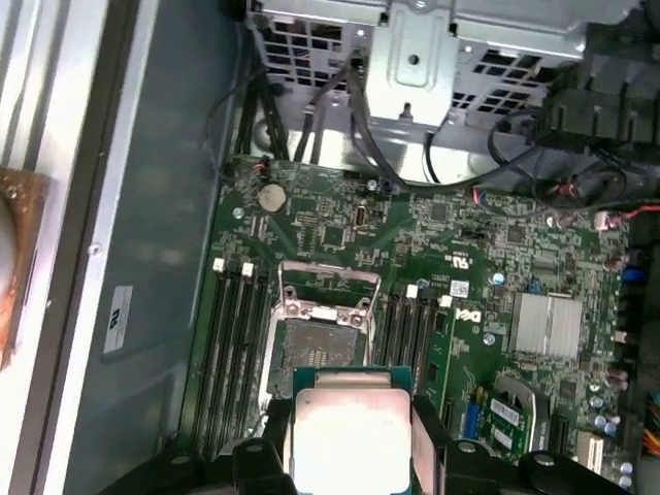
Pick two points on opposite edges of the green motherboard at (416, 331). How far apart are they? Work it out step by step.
Actual span ~ 29.9 cm
Endpoints: (201, 303), (610, 358)
Span in pixels = sqrt((610 - 201)**2 + (358 - 303)**2) = 413 px
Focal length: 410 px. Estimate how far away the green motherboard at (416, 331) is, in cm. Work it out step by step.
Depth = focal length * actual span / span in pixels = 410 * 29.9 / 413 = 29.7 cm
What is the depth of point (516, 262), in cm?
29.9
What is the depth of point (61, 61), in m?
0.330
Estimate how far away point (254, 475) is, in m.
0.092
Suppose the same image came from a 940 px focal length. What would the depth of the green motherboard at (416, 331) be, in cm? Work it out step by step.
Depth = focal length * actual span / span in pixels = 940 * 29.9 / 413 = 68.1 cm
